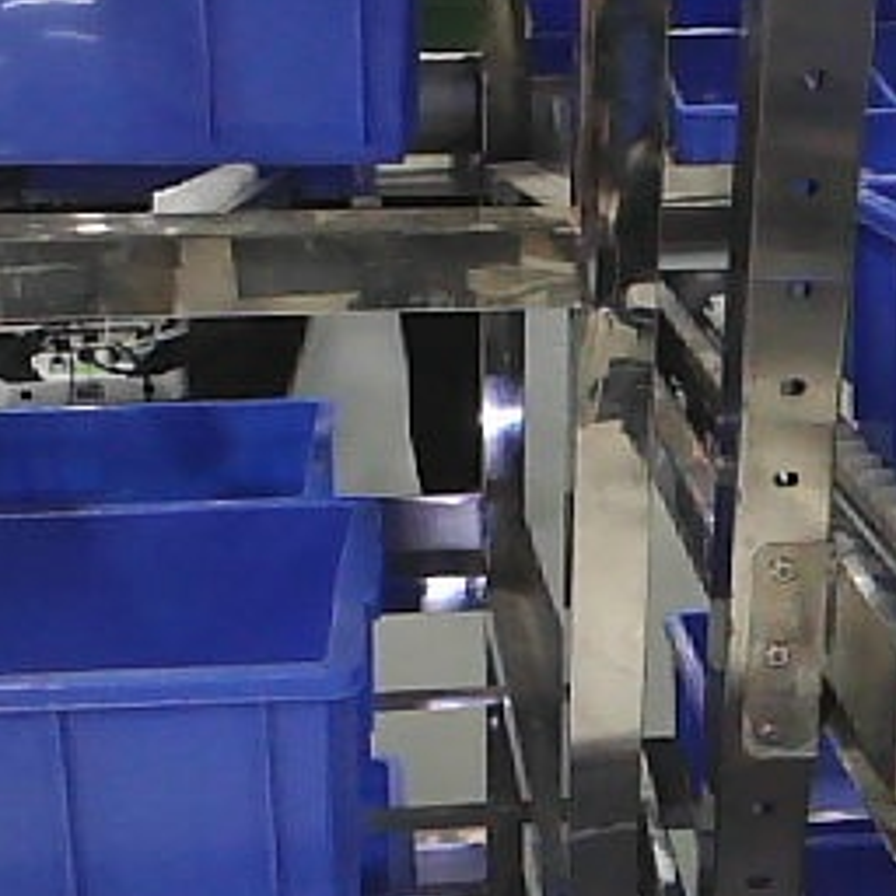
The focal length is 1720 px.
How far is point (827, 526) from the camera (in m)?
0.865
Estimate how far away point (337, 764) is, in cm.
87.8
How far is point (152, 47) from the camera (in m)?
1.118
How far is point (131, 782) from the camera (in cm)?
85.7
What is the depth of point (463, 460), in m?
2.719
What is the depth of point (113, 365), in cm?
314.3
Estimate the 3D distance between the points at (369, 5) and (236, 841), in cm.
55.9
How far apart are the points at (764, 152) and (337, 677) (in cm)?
32.5
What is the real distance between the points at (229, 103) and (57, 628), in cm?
36.9
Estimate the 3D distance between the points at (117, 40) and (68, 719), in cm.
49.3
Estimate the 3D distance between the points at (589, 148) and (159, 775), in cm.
37.5
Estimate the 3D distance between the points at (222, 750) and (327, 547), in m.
0.324
